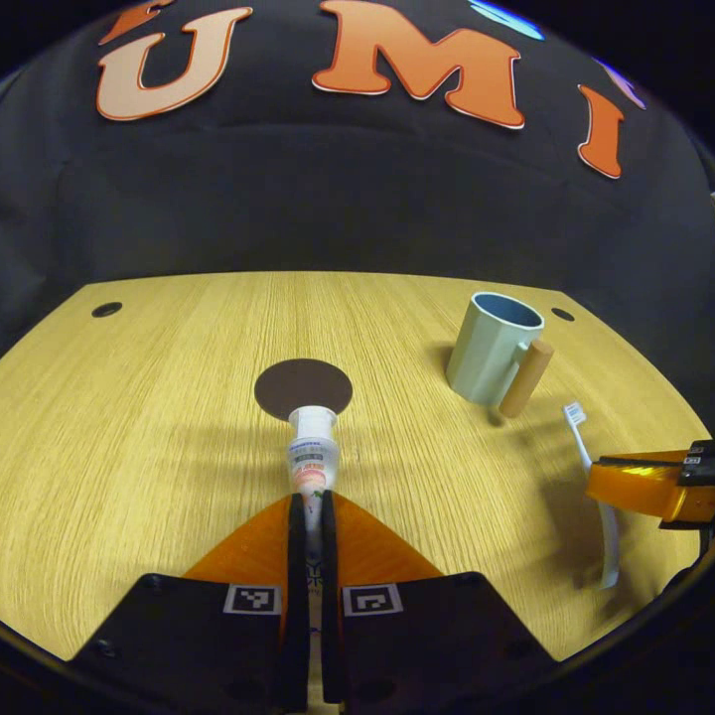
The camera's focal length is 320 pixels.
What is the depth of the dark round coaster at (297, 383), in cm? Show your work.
Real size ~ 9.8 cm
Opposite edges: (254, 394), (350, 381)
Apparent size = sqrt((350 - 254)**2 + (394 - 381)**2) = 97 px
Depth = focal length * real size / apparent size = 320 * 9.8 / 97 = 32.3 cm
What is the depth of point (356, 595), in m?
0.061
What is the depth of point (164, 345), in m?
0.368
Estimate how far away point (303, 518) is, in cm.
11.6
